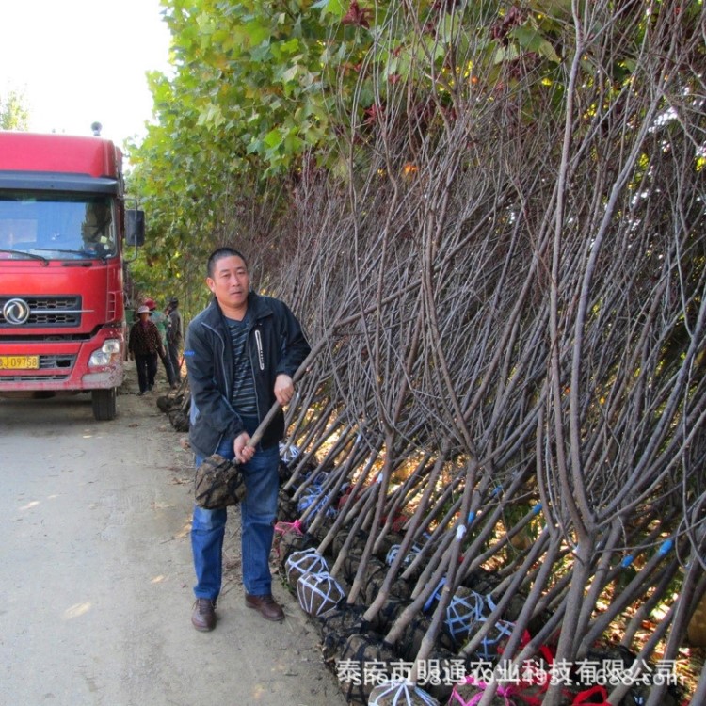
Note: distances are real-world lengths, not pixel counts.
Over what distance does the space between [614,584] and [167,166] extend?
801 centimetres

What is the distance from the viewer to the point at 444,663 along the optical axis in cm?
272

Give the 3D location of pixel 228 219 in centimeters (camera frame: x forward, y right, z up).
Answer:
(880, -164, 175)

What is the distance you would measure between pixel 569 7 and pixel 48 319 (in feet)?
22.5

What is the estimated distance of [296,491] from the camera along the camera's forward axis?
5004 millimetres

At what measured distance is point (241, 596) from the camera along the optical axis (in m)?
3.85

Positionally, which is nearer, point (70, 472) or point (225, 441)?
point (225, 441)

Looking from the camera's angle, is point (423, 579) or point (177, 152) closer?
point (423, 579)

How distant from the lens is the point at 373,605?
10.3ft

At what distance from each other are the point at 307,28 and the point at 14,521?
4111mm

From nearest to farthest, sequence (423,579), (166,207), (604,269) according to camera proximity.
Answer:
(604,269) → (423,579) → (166,207)

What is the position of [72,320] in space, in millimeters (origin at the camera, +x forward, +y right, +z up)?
(8031, -3358, 389)

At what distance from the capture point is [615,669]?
2.54 m

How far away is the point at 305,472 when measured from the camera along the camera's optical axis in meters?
5.68

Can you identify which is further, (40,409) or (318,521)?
(40,409)

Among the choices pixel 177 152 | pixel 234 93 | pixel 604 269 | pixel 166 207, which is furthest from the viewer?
pixel 166 207

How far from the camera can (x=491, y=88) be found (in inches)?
115

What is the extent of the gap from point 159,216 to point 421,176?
32.3 feet

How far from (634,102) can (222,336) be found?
2092mm

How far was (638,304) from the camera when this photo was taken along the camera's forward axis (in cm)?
254

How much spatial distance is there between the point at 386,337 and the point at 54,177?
19.6ft

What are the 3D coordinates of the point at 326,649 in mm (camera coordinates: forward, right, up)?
(3084, -124, -1363)

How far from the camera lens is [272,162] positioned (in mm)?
5516
